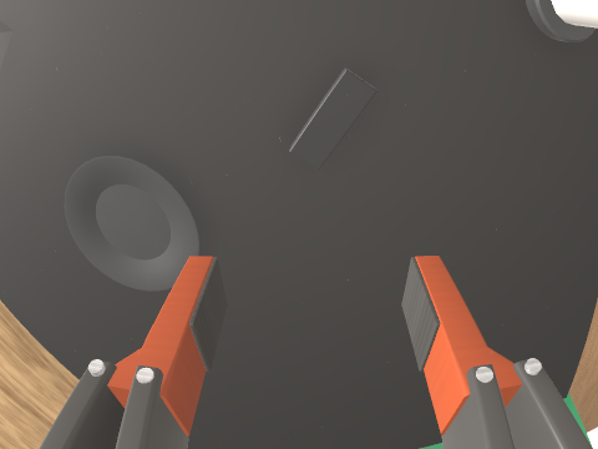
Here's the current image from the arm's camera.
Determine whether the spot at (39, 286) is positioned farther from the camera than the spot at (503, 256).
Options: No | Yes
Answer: Yes
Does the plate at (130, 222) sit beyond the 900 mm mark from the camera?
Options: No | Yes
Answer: No
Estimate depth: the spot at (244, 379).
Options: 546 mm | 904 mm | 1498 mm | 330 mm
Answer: 546 mm
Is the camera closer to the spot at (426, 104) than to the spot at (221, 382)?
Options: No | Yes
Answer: Yes
